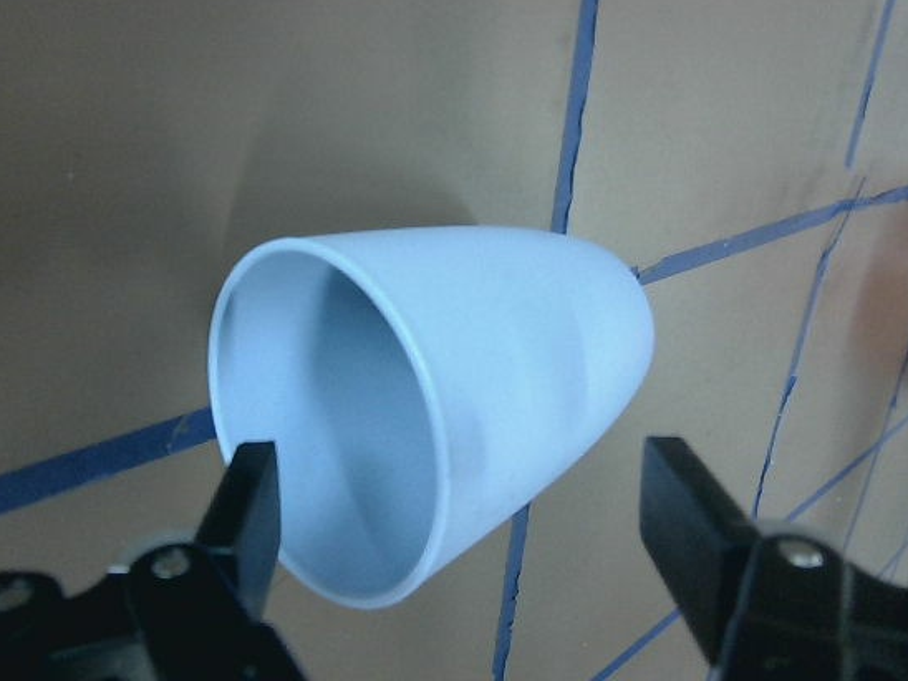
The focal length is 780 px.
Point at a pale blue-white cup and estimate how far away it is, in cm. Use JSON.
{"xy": [428, 373], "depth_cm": 13.6}
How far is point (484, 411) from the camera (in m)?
0.145
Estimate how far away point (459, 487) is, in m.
0.140
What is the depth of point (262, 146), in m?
0.181
